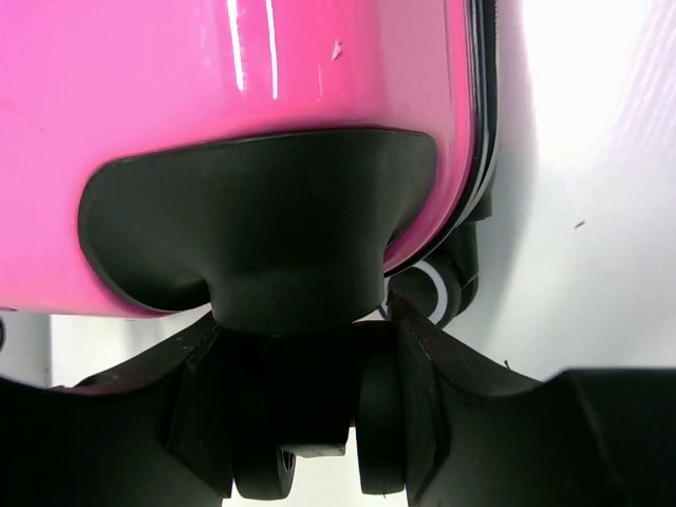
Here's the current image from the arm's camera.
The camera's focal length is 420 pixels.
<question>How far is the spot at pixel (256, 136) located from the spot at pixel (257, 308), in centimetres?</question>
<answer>Best guess: 3.9 centimetres.</answer>
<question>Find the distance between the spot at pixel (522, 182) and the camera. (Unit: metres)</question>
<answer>Estimated at 0.247 metres.</answer>
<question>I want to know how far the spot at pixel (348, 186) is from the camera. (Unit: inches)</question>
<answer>3.4 inches from the camera.</answer>
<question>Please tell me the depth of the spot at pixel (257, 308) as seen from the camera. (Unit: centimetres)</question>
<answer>9.6 centimetres from the camera.</answer>
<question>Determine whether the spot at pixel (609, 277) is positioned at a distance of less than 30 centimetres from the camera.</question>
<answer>yes</answer>
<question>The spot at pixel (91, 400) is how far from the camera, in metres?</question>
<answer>0.052 metres, roughly.</answer>
